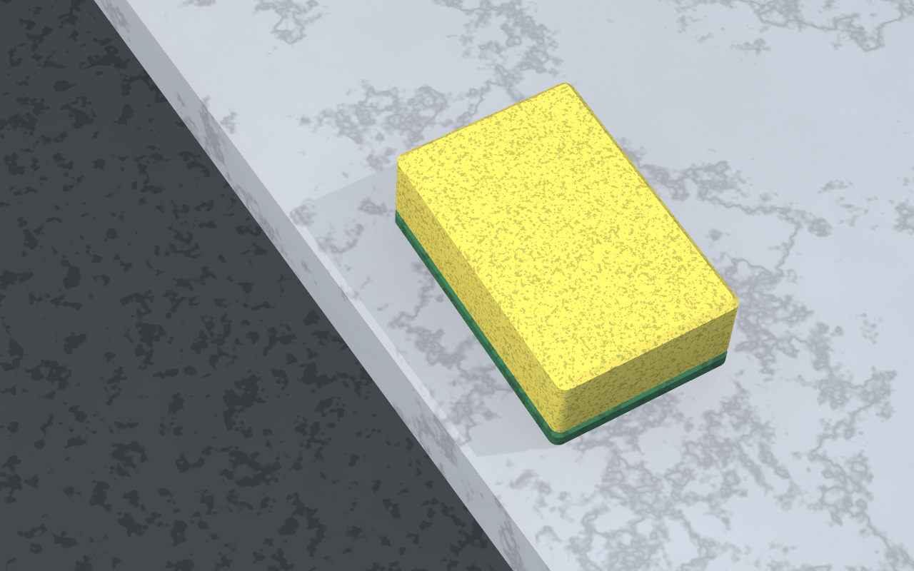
What's the distance to the spot at (445,175) from the camera position? A rough figure will do.
=> approx. 74 centimetres
Depth to the spot at (309,392), please. A rough figure will do.
=> approx. 168 centimetres
Estimate how far from the lens the sponge near (563,262) is. A rough figure will do.
=> approx. 72 centimetres
Camera distance of the spot at (502,145)? A rough figure will do.
=> approx. 75 centimetres
Between the spot at (732,215) and the sponge near (563,262), what's the distance? A rough figure will do.
=> approx. 8 centimetres
